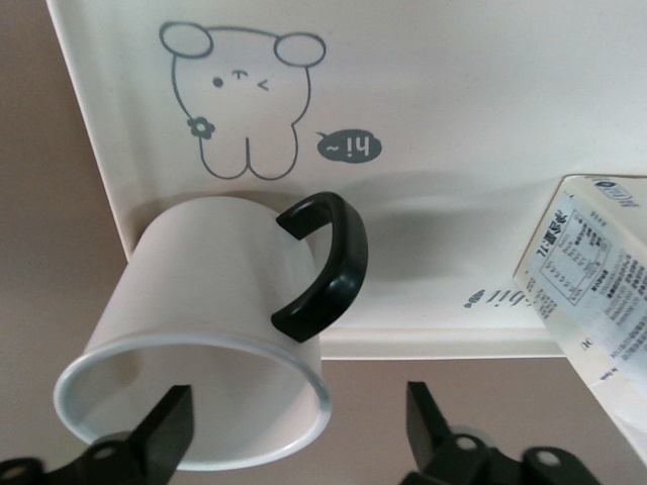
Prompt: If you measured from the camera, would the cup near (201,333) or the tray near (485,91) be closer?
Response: Pretty sure it's the cup.

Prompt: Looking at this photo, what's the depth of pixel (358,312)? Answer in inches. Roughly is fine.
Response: Maybe 9 in.

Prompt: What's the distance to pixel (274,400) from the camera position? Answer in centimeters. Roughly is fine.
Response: About 18 cm from the camera.

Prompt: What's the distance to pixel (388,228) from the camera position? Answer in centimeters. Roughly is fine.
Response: Its depth is about 20 cm.

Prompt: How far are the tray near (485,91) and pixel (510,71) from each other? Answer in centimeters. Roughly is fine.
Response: Roughly 1 cm in a straight line.

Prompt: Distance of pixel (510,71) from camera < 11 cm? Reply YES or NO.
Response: NO

